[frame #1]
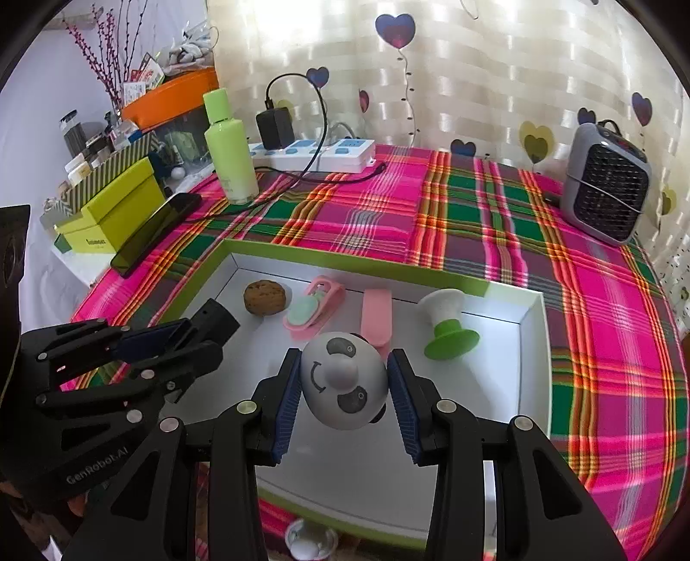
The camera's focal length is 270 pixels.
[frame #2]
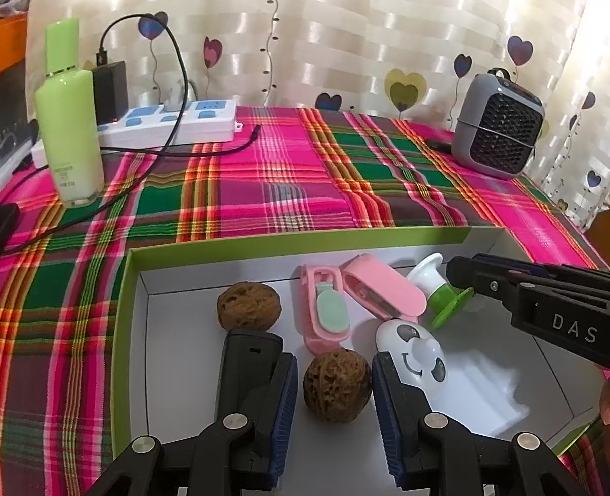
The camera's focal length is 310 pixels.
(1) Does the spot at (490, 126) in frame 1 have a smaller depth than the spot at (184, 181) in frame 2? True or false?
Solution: False
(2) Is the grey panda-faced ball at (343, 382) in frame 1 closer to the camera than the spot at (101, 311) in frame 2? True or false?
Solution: True
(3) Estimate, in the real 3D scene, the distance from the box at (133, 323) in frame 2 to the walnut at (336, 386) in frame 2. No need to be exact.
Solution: 93 millimetres
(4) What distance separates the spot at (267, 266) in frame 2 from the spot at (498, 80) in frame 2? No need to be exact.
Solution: 340 millimetres
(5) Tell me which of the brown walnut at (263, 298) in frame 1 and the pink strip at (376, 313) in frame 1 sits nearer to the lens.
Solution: The pink strip
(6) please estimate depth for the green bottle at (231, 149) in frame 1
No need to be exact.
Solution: 259 millimetres
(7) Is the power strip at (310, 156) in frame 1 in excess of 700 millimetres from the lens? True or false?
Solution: False
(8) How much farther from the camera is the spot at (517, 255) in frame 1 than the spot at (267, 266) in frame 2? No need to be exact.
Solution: 42 millimetres
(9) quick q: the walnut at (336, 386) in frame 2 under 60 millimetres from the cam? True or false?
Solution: False
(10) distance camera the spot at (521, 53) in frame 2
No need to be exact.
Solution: 397 millimetres
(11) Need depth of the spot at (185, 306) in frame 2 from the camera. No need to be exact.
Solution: 153 millimetres
